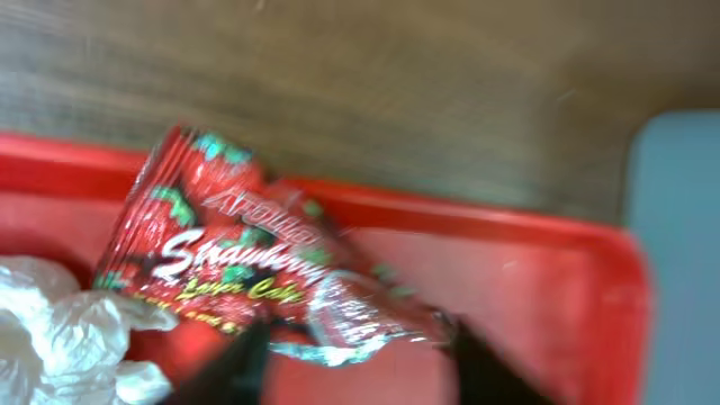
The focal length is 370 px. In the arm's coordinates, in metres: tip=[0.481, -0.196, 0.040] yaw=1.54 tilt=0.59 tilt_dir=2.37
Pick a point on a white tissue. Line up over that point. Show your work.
White tissue: at (57, 332)
Going straight down, the gripper lands at: (337, 315)
Gap right in the picture ≈ -0.068 m
Gap up in the picture ≈ 0.002 m
Picture right, in the arm's axes = (cos(yaw), sin(yaw)) = (cos(1.54), sin(1.54)) = (0.031, 1.000)
Picture up, in the arm's axes = (-sin(yaw), cos(yaw)) = (-1.000, 0.031)
Move = gap right × picture right + gap up × picture up = -0.068 × (0.031, 1.000) + 0.002 × (-1.000, 0.031) = (-0.004, -0.068) m
Goal = tip + move = (0.481, -0.196) + (-0.004, -0.068) = (0.477, -0.264) m
Length of the move = √((-0.004)² + (-0.068)²) = 0.068 m
Lined up before moving (within 0.02 m)? 0.068 ≥ 0.02, so no
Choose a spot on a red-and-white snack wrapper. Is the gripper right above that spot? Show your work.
Red-and-white snack wrapper: at (246, 264)
Going straight down, the gripper lands at: (337, 315)
Gap right in the picture ≈ -0.024 m
Gap up in the picture ≈ 0.014 m
Picture right, in the arm's axes = (cos(yaw), sin(yaw)) = (cos(1.54), sin(1.54)) = (0.031, 1.000)
Picture up, in the arm's axes = (-sin(yaw), cos(yaw)) = (-1.000, 0.031)
Move = gap right × picture right + gap up × picture up = -0.024 × (0.031, 1.000) + 0.014 × (-1.000, 0.031) = (-0.015, -0.024) m
Goal = tip + move = (0.481, -0.196) + (-0.015, -0.024) = (0.466, -0.220) m
Length of the move = √((-0.015)² + (-0.024)²) = 0.028 m
Lined up (within 0.02 m)? 0.028 ≥ 0.02, so no
